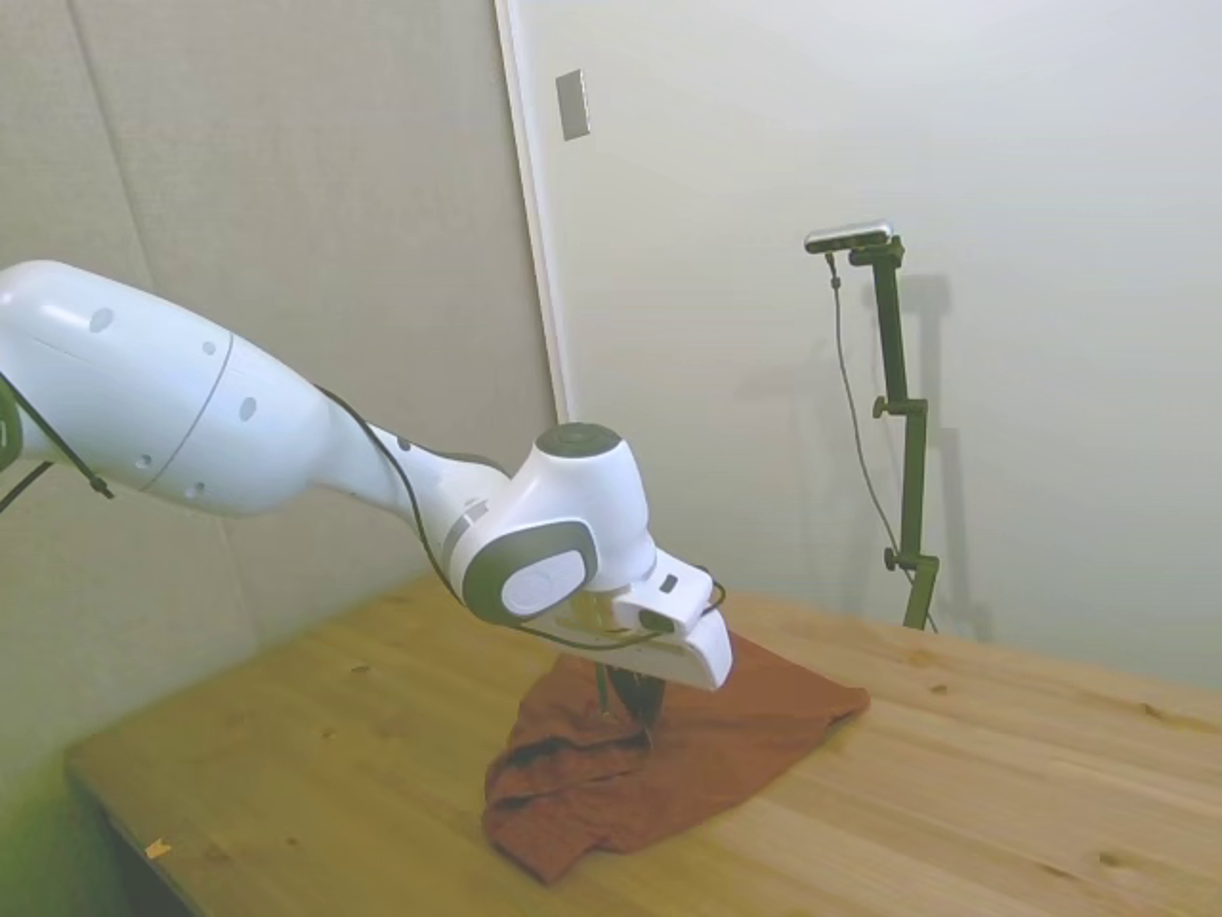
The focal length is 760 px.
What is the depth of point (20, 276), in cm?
39.5
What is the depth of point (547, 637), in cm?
76.0
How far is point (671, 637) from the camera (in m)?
0.654
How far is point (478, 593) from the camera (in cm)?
57.3
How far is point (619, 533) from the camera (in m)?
0.617
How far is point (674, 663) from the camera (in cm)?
68.6
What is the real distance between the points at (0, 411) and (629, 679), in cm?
55.2
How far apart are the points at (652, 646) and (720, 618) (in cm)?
6.9
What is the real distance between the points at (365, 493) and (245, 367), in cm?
19.2
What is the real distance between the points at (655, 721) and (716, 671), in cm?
13.4
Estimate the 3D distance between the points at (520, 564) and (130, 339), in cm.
28.6
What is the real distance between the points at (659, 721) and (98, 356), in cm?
58.3
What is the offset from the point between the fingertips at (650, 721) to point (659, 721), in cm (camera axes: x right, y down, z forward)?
0.9, -0.6, -1.8
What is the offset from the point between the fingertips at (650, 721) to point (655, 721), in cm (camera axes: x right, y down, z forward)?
0.4, -0.8, -2.4
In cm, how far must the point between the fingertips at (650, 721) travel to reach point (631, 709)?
3.0
